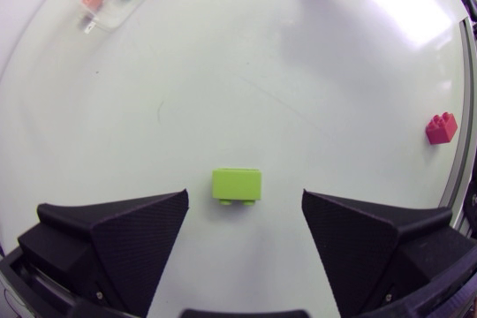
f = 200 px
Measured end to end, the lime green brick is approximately 3 cm.
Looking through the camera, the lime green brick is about 13 cm away.
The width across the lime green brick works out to 2 cm.
